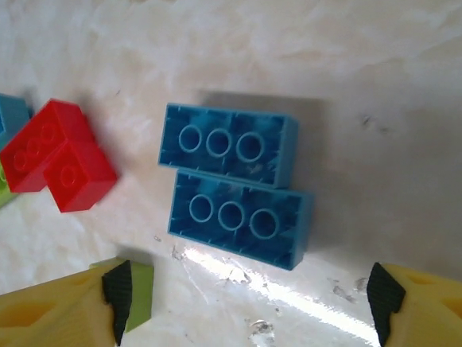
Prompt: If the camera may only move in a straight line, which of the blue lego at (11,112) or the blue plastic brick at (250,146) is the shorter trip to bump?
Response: The blue plastic brick

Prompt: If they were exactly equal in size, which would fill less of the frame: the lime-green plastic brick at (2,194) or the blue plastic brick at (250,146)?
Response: The lime-green plastic brick

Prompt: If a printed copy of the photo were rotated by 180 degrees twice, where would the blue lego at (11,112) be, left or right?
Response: Left

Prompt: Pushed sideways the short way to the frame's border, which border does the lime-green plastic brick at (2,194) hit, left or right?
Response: Left

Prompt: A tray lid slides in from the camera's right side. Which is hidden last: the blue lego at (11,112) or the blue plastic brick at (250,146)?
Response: The blue lego

